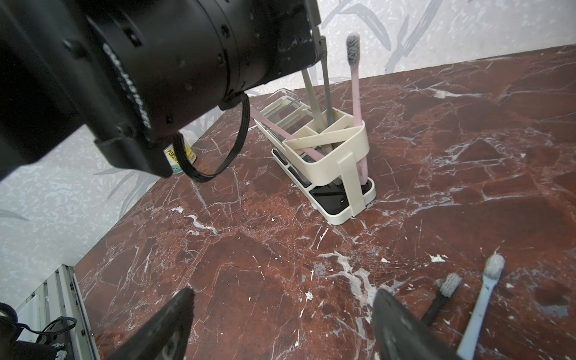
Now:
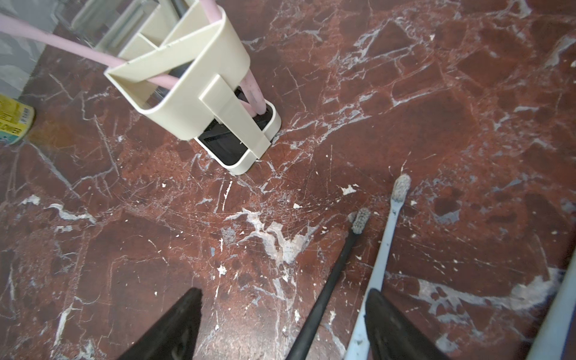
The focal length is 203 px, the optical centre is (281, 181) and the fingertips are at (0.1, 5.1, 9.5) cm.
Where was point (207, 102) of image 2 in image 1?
[341, 166]
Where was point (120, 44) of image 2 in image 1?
[286, 129]
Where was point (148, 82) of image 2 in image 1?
[301, 150]
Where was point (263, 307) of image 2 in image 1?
[343, 340]
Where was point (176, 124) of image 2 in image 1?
[321, 174]
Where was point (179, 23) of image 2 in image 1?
[333, 124]
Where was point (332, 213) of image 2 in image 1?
[419, 274]
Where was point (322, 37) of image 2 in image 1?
[417, 143]
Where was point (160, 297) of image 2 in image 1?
[252, 302]
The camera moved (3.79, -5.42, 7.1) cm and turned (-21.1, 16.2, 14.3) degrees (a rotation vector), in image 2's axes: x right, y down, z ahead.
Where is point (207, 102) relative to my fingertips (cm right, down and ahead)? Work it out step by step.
Same point in image 1: (341, 166)
Lens distortion: small
Corrected for the turn = (341, 166) rotated by (21.1, -16.2, -14.3) degrees = (269, 79)
Disparity in x = 269 - 207 = 62 px
Pixels from centre = 269 - 281 = -12 px
Depth = (focal length · move right - pixels from centre · move ahead) / disparity = (203 · 3.79 - (-12) · 7.1) / 62 = (769.37 - (-85.2)) / 62 = 854.57 / 62 = 13.8 cm
Right of the camera ≈ -5.0 cm
Down from the camera ≈ -5.0 cm
From the fingertips = (right, down, depth) - fingertips = (-5.0, -5.0, 13.8) - (0.1, 5.1, 9.5) = (-5.1, -10.1, 4.3) cm
Between the fingers? no
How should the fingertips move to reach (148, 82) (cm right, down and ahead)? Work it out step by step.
Same point in image 1: (301, 150)
Lens distortion: small
Corrected for the turn = (301, 150) rotated by (21.1, -16.2, -14.3) degrees = (221, 67)
Disparity in x = 221 - 148 = 73 px
Pixels from centre = 221 - 281 = -60 px
Depth = (focal length · move right - pixels from centre · move ahead) / disparity = (203 · 3.79 - (-60) · 7.1) / 73 = (769.37 - (-426)) / 73 = 1195.37 / 73 = 16.4 cm
Right of the camera ≈ -10.7 cm
Down from the camera ≈ -7.4 cm
From the fingertips = (right, down, depth) - fingertips = (-10.7, -7.4, 16.4) - (0.1, 5.1, 9.5) = (-10.8, -12.5, 6.9) cm
Between the fingers? no
